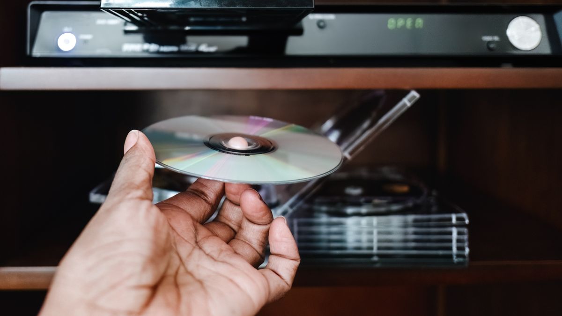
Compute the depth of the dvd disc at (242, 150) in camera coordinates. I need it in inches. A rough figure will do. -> About 12 inches
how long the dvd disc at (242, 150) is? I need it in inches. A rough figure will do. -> About 5 inches
